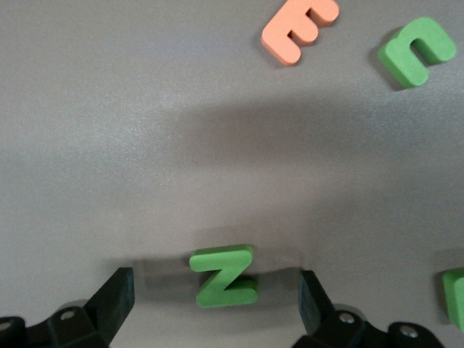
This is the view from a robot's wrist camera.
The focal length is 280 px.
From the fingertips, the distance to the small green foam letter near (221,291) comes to 23mm.
